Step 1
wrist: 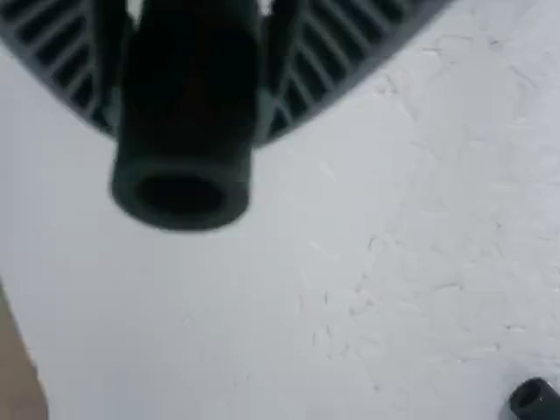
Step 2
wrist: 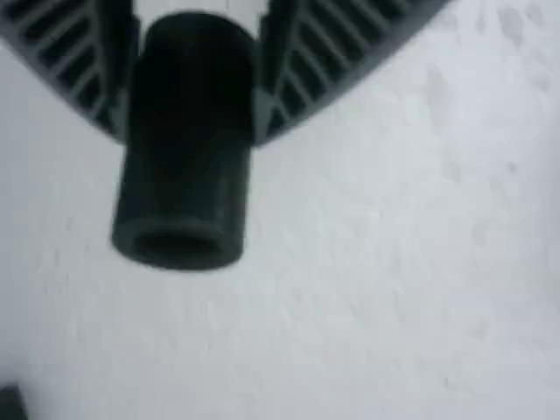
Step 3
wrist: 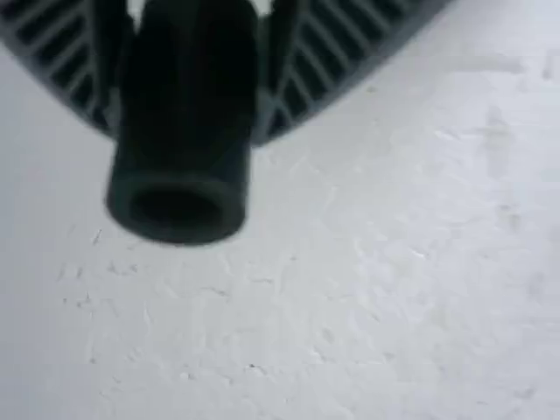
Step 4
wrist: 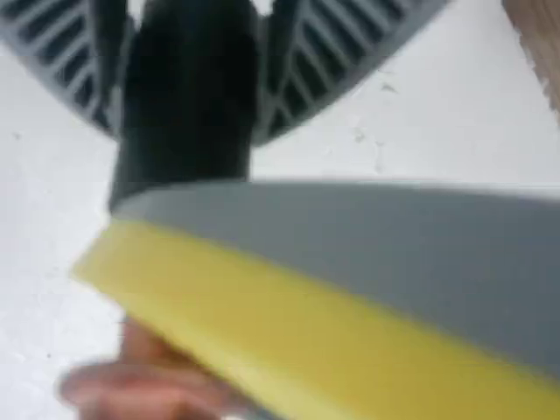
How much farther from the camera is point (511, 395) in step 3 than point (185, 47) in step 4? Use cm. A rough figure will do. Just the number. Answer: 20
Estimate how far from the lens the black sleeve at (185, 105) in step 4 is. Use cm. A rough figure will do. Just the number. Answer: 8
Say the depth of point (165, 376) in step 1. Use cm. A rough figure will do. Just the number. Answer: 29
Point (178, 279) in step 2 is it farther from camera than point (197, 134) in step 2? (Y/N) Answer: Y
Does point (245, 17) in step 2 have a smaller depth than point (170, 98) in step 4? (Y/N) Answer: N
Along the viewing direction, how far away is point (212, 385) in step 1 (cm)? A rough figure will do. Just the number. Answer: 28
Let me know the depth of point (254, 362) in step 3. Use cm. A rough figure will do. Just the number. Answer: 30
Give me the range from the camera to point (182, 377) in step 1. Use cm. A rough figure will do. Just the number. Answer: 29
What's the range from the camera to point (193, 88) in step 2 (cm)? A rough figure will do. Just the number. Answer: 8
